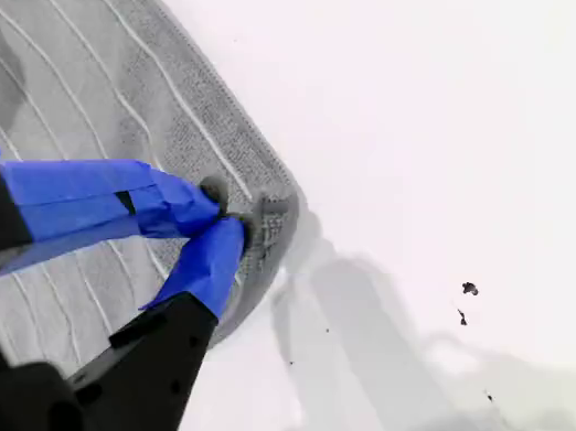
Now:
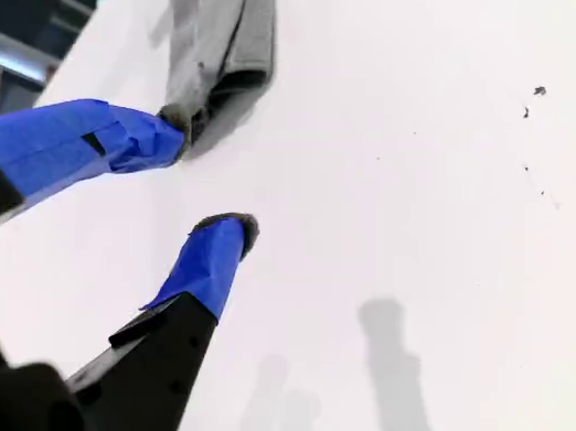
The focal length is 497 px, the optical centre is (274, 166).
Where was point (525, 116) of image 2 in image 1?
[463, 322]
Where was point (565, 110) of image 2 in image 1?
[507, 318]
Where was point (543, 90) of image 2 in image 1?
[473, 289]
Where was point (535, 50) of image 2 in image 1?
[447, 234]
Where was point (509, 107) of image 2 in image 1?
[438, 307]
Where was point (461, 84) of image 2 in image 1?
[371, 270]
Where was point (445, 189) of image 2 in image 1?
[395, 408]
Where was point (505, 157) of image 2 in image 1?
[454, 373]
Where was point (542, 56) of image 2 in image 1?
[458, 243]
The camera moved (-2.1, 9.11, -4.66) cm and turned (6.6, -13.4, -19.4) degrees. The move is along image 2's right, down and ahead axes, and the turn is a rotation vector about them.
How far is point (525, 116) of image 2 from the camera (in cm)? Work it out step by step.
In image 1: (463, 322)
Lens distortion: small
With the camera's turn undone = (463, 322) rotated by (-6.6, 13.4, 19.4) degrees = (536, 496)
Shift in y = 496 - 116 = 380 px
Pixels from centre = 496 - 166 = 330 px
Depth = (focal length · move down - pixels from centre · move ahead) / shift = (497 · 9.11 - 330 · (-4.66)) / 380 = (4527.67 - (-1537.8)) / 380 = 6065.47 / 380 = 16.0 cm
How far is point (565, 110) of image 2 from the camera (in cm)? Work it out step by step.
In image 1: (507, 318)
Lens distortion: small
With the camera's turn undone = (507, 318) rotated by (-6.6, 13.4, 19.4) degrees = (593, 517)
Shift in y = 517 - 110 = 407 px
Pixels from centre = 517 - 166 = 351 px
Depth = (focal length · move down - pixels from centre · move ahead) / shift = (497 · 9.11 - 351 · (-4.66)) / 407 = (4527.67 - (-1635.66)) / 407 = 6163.33 / 407 = 15.1 cm
